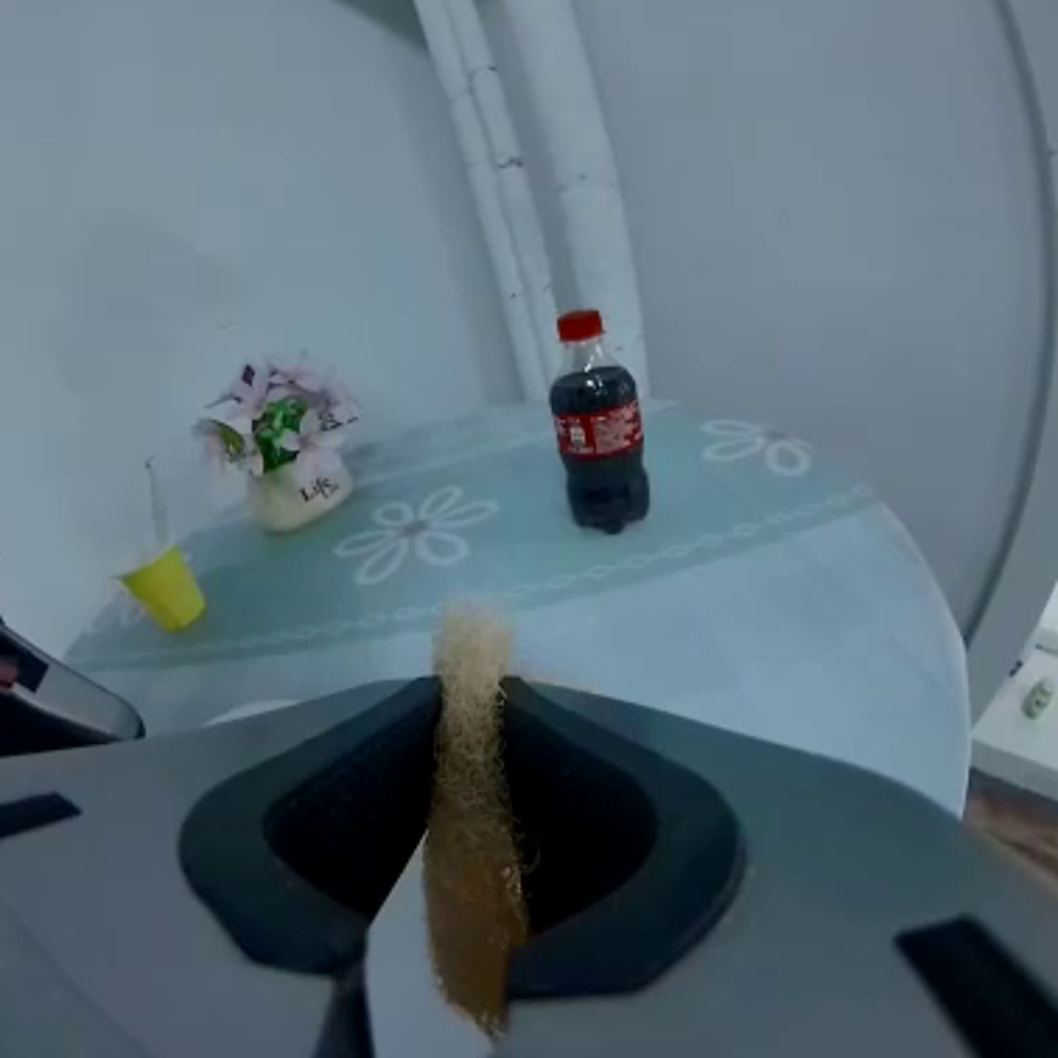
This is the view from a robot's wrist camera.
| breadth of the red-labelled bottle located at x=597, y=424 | 5.6 cm |
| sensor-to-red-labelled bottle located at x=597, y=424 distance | 26.9 cm |
